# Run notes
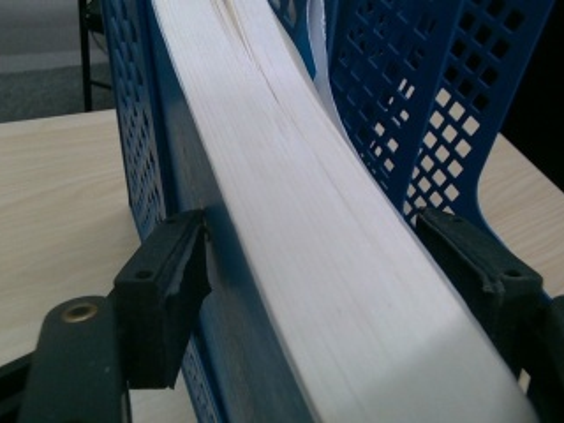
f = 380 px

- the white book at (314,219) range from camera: 0.077 m
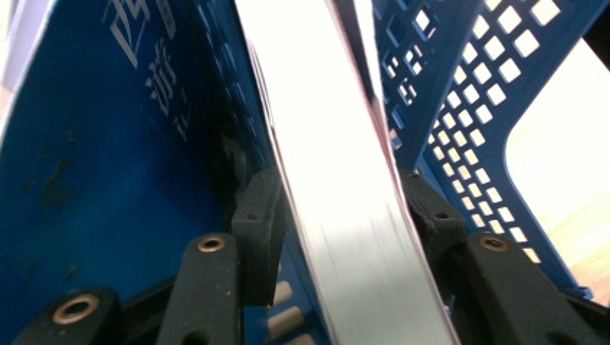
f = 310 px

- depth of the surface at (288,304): 0.273 m
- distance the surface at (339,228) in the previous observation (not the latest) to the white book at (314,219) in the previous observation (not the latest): 0.005 m
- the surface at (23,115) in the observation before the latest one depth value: 1.285 m
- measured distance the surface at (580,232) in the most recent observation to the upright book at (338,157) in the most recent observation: 0.376 m
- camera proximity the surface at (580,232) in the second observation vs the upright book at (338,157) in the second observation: The upright book at (338,157) in the second observation
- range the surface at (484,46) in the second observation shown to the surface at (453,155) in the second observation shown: 0.104 m
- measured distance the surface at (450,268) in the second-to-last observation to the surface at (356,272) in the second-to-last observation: 0.025 m
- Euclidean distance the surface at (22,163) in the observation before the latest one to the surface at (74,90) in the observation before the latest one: 1.265 m
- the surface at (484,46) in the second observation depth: 0.207 m
